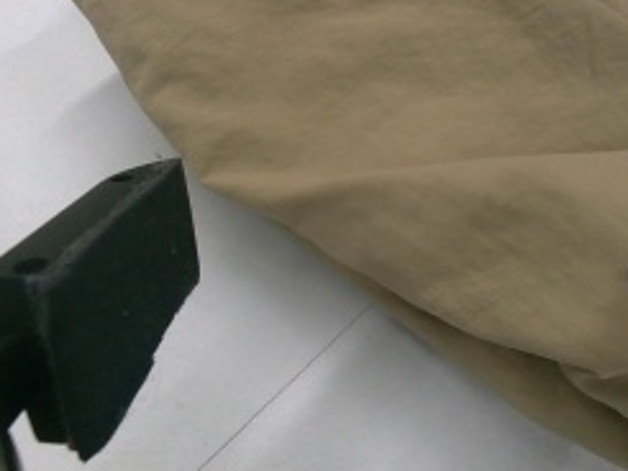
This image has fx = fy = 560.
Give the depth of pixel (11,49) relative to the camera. Roughly 25.0 cm.
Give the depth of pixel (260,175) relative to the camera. Roughly 16.5 cm.
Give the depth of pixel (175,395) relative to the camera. Roughly 18.3 cm.
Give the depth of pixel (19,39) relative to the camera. Roughly 25.2 cm.
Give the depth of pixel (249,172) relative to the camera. Roughly 16.6 cm.
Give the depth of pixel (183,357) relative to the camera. Roughly 18.8 cm.
